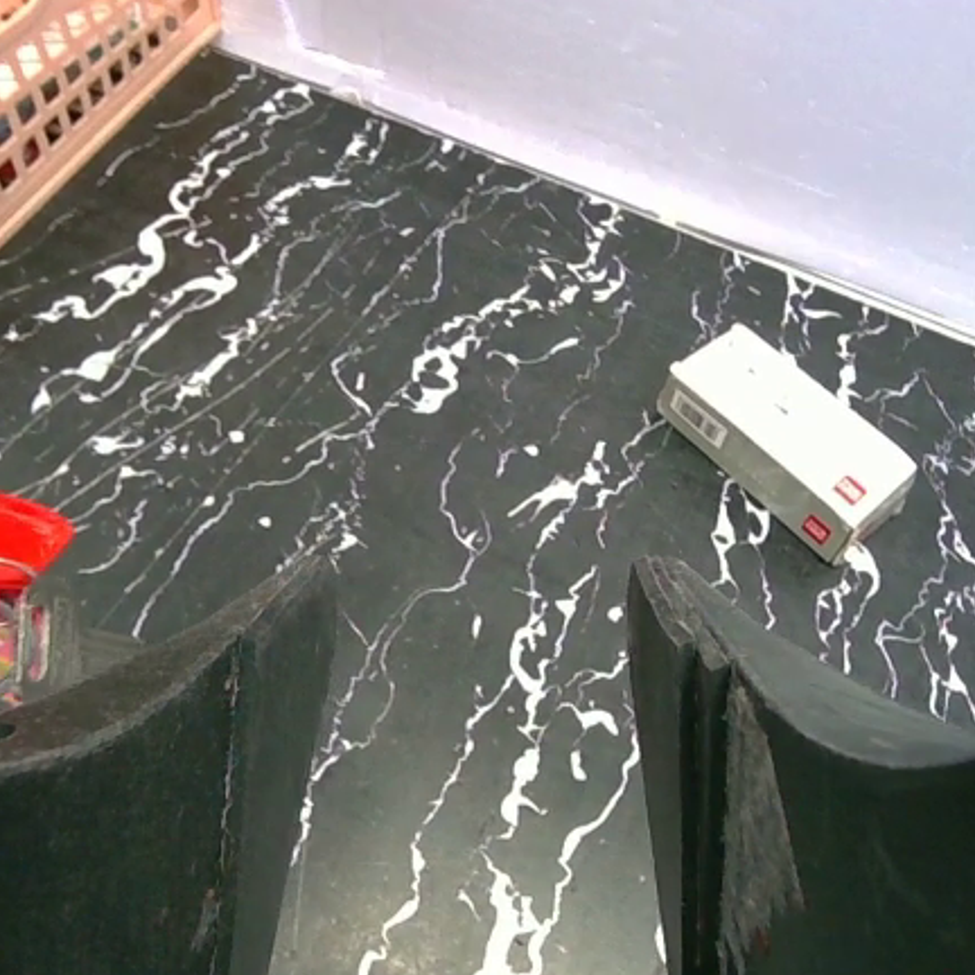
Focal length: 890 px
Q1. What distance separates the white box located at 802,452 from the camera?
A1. 40.1 centimeters.

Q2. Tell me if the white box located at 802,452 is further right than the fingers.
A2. Yes.

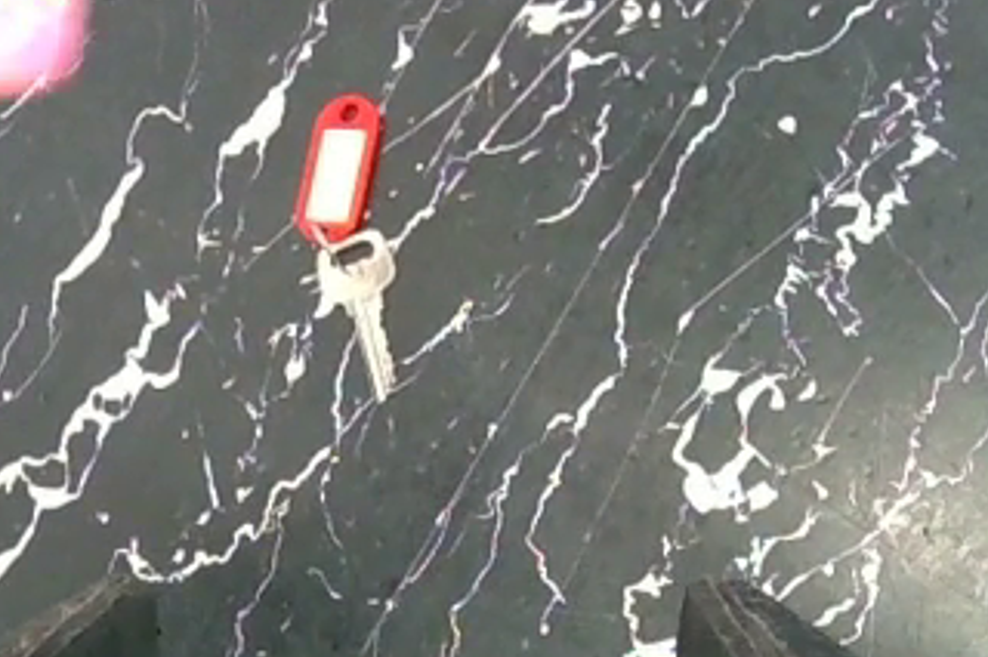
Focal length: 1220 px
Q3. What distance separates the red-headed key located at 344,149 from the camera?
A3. 38.1 centimeters.

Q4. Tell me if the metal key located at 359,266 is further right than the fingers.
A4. No.

